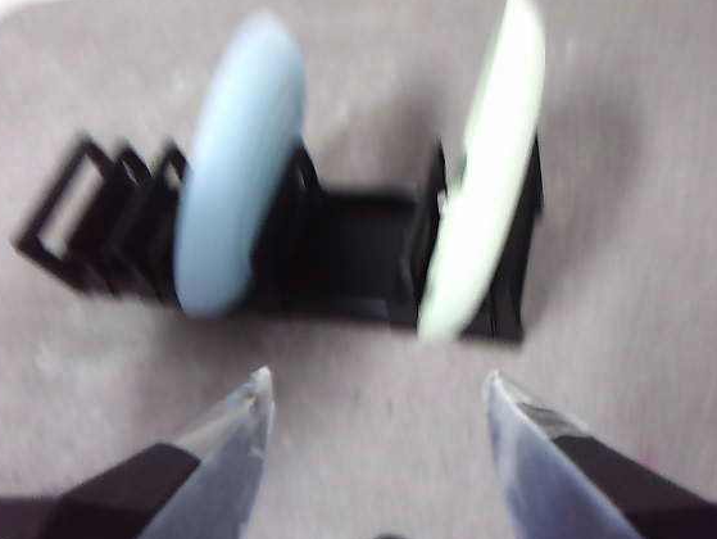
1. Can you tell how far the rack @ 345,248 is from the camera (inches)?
approximately 18.4 in
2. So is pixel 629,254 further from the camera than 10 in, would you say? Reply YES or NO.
YES
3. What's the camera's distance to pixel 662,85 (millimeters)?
approximately 457 mm
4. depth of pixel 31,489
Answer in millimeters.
approximately 447 mm
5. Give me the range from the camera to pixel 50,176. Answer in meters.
approximately 0.657 m
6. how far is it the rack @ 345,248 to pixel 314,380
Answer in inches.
approximately 4.4 in
